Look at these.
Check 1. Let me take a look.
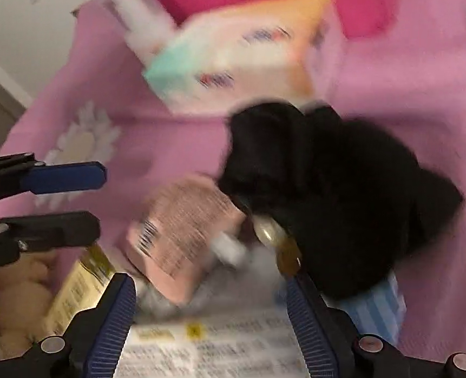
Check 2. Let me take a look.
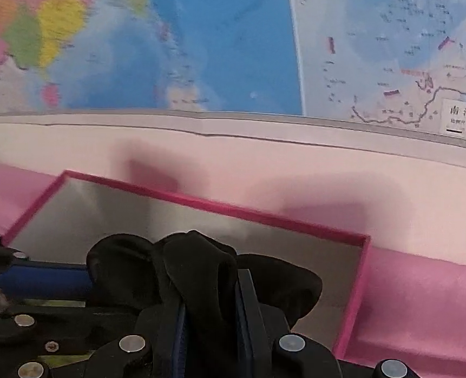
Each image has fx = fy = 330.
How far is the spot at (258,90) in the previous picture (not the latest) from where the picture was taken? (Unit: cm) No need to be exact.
20 cm
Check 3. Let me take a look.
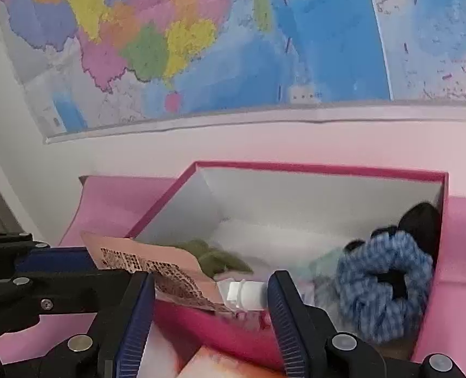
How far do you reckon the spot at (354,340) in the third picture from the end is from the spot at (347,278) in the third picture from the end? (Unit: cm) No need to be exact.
4 cm
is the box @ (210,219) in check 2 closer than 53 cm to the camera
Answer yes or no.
yes
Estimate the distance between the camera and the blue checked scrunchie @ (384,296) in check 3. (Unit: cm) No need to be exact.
20 cm
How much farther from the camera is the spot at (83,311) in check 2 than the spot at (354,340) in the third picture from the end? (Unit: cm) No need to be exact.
3 cm
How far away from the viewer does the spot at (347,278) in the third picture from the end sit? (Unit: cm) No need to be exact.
12 cm
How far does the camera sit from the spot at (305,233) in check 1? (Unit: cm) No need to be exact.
12 cm
